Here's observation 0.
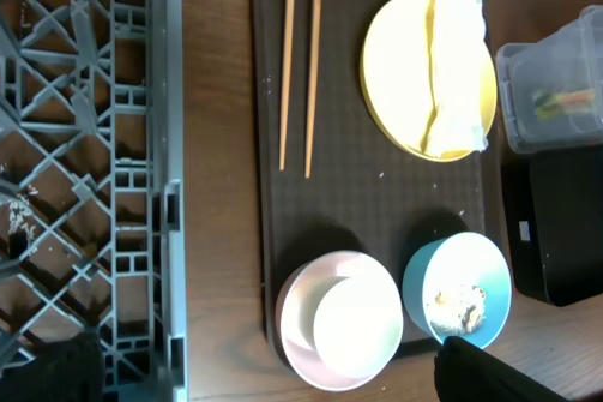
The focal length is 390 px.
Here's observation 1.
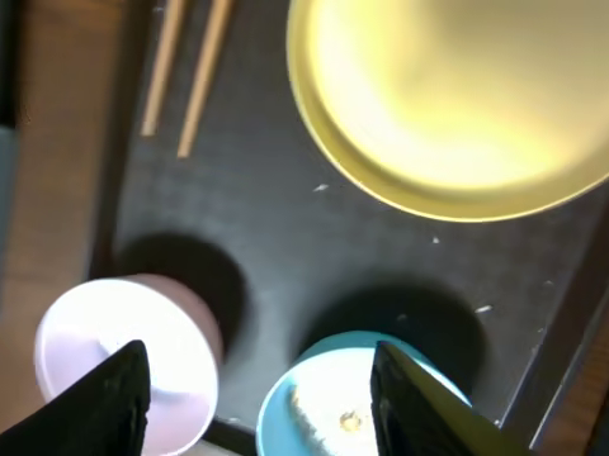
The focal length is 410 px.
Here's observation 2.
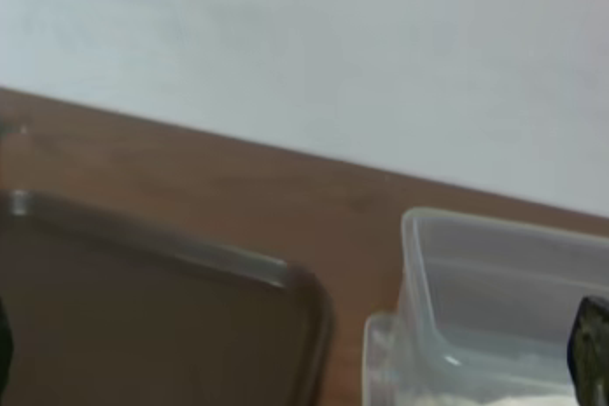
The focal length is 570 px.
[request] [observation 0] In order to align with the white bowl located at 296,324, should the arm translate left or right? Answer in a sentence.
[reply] Relative to my fingers, the white bowl located at 296,324 is on my right.
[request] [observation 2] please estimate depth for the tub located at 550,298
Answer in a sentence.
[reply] The camera sees the tub located at 550,298 at a depth of 0.365 m.
